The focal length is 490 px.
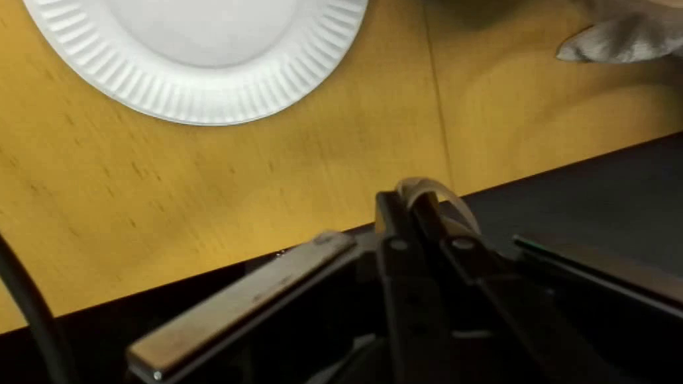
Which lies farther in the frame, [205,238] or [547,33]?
[205,238]

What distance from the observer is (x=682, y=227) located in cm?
45.9

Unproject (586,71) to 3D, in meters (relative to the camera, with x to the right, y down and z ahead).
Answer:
(0.202, -0.100, 0.407)

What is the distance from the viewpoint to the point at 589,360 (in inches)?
3.13

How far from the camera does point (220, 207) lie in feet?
1.481

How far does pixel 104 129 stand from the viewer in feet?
1.254

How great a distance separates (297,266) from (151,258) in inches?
16.22

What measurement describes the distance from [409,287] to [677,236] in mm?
461

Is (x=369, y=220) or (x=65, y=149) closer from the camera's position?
(x=65, y=149)

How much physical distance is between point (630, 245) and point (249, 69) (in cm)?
37.8

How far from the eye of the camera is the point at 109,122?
0.379m

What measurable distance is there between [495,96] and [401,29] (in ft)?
0.347

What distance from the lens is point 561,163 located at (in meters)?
0.468

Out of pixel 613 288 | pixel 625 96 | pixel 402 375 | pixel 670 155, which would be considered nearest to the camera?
pixel 402 375

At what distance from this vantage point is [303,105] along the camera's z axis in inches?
15.50

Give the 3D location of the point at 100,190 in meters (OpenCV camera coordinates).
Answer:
(-0.212, -0.002, 0.420)

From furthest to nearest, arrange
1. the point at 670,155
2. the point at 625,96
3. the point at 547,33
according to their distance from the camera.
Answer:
the point at 670,155, the point at 625,96, the point at 547,33

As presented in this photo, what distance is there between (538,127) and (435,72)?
0.117 metres

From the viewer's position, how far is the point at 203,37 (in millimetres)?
344

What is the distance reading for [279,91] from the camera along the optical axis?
14.79 inches

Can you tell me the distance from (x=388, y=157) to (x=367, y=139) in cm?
2.8

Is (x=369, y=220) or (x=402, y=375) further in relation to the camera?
(x=369, y=220)

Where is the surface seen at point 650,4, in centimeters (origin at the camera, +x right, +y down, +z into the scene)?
(13.1, -8.0, 21.0)
